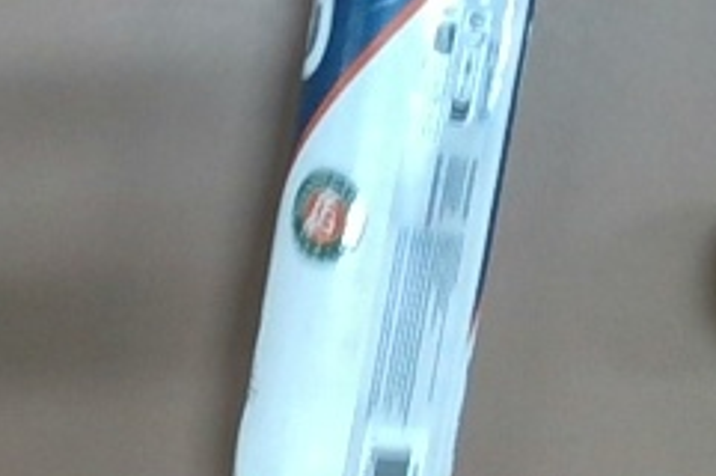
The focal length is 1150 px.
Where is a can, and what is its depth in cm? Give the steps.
Pixel: (423, 19)
Endpoints: (275, 236), (483, 271)
Apparent size = √((483 − 275)² + (271 − 236)²) = 211 px
Real size ≈ 7.0 cm
Depth = focal length × real size ÷ apparent size = 1150 × 7.0 ÷ 211 = 38.2 cm
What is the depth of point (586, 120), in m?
0.438
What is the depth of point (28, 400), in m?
0.436
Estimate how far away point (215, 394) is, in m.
0.439
